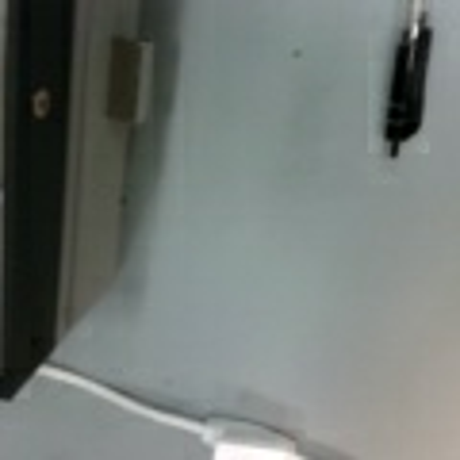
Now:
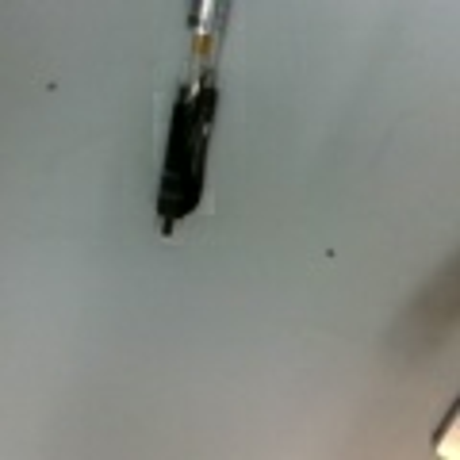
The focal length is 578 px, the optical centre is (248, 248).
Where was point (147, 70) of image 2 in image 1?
[372, 24]
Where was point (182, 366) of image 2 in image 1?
[412, 266]
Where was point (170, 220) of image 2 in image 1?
[397, 143]
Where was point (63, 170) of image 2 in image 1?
[308, 117]
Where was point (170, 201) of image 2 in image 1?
[396, 127]
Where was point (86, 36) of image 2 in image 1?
[323, 7]
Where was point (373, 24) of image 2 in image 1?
out of view
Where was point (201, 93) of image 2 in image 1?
[420, 33]
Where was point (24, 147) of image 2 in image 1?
[279, 104]
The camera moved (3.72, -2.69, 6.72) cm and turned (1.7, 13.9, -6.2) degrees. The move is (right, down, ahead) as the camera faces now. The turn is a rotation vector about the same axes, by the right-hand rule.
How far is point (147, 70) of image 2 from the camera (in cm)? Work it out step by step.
Match in image 1: (372, 24)
Lens distortion: small
With the camera's turn undone = (372, 24) rotated by (-1.7, -13.9, 6.2) degrees = (251, 56)
Shift in x = 251 - 147 = 104 px
Pixels from centre = 251 - 248 = 3 px
Depth = (focal length * move right - pixels from centre * move ahead) / shift = (578 * 3.72 - 3 * 6.72) / 104 = (2150.16 - 20.16) / 104 = 2130 / 104 = 20.5 cm
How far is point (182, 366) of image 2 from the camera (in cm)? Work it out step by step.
Match in image 1: (412, 266)
Lens distortion: small
With the camera's turn undone = (412, 266) rotated by (-1.7, -13.9, 6.2) degrees = (264, 292)
Shift in x = 264 - 182 = 82 px
Pixels from centre = 264 - 248 = 16 px
Depth = (focal length * move right - pixels from centre * move ahead) / shift = (578 * 3.72 - 16 * 6.72) / 82 = (2150.16 - 107.52) / 82 = 2042.64 / 82 = 24.9 cm
